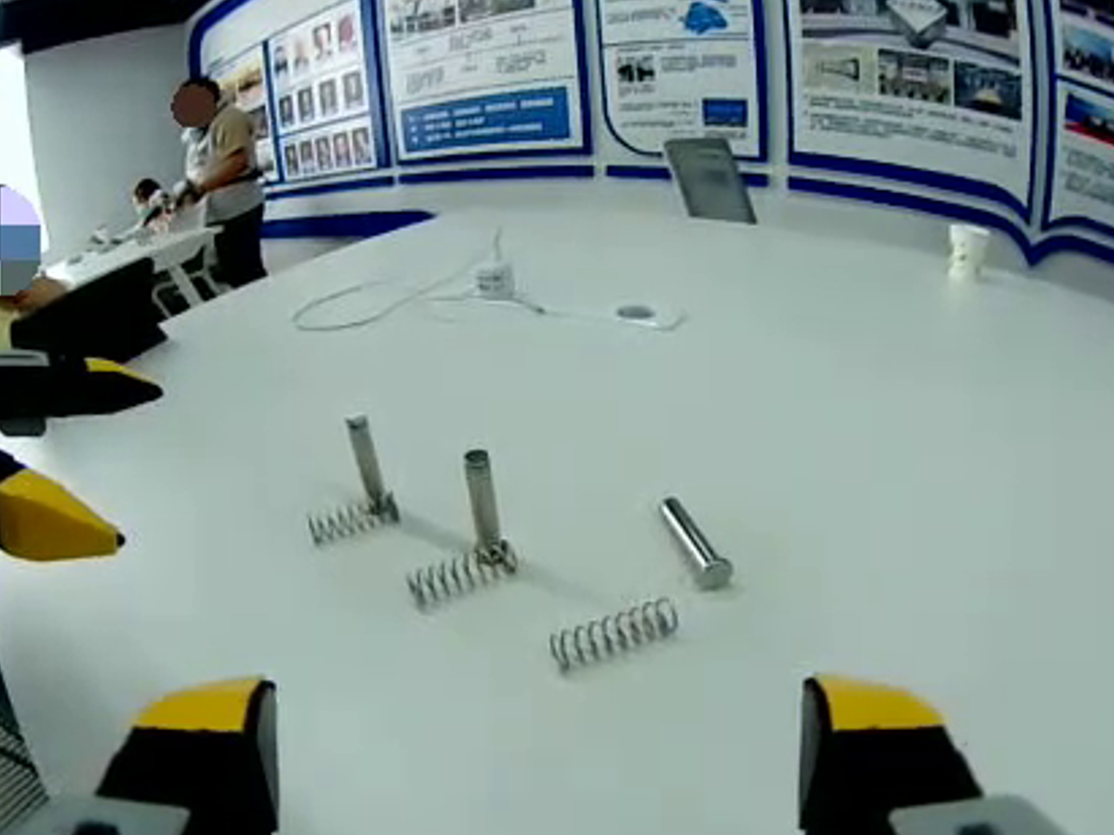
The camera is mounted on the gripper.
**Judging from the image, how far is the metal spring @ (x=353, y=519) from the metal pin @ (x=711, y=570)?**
19.4 cm

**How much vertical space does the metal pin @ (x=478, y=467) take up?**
5.5 cm

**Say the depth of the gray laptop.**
134.3 cm

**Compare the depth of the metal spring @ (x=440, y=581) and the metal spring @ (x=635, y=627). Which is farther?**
the metal spring @ (x=440, y=581)

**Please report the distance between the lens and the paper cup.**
64.8 cm

